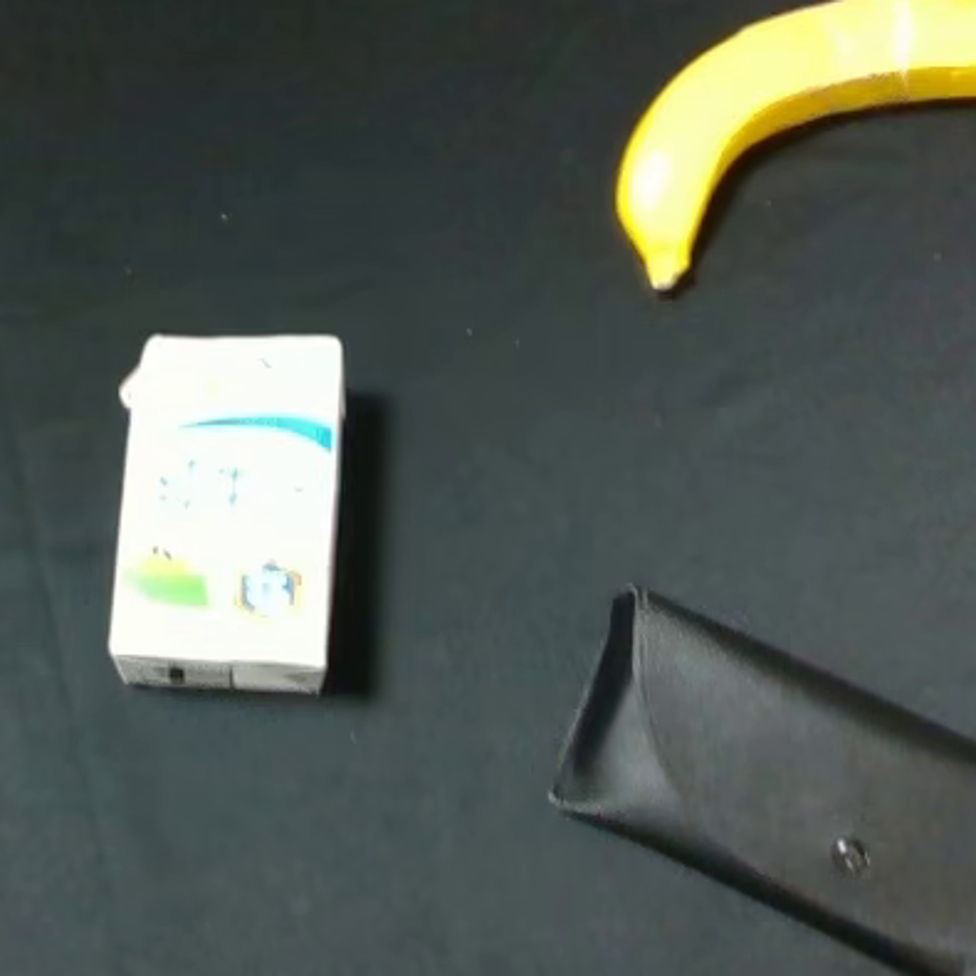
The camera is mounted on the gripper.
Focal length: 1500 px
Input: Could a parallel gripper set to 4 inches close around the milk carton? Answer yes or no.
Output: Yes
Input: how far away is the banana from the camera in this shot
I need it in inches. A rough figure will do.
Output: About 21 inches
Input: what is distance of the milk carton to the camera
I need it in inches. A rough figure will do.
Output: About 18 inches
Input: longest dimension the milk carton
I need it in inches. A rough figure will do.
Output: About 4 inches
